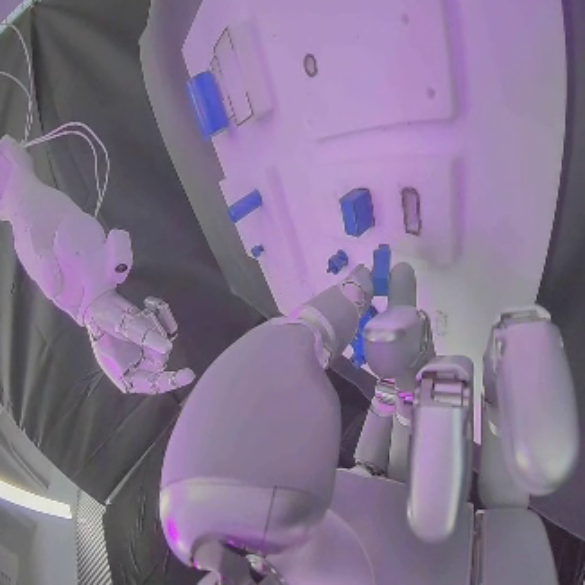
1. Guess how far the point at (551, 257) is from the lens. Spell it out.
Seven centimetres.
2. How far into the scene is the point at (435, 173), counting from the camera? Spell it out.
Eleven centimetres.
3. So how far is the point at (266, 246) from the point at (192, 244)? Spell it out.
One hundred one centimetres.
4. Can you measure the point at (456, 96) to the point at (551, 257)? Spell it out.
Eight centimetres.
5. Is the point at (456, 96) more than 4 centimetres from where the picture was taken?
Yes.
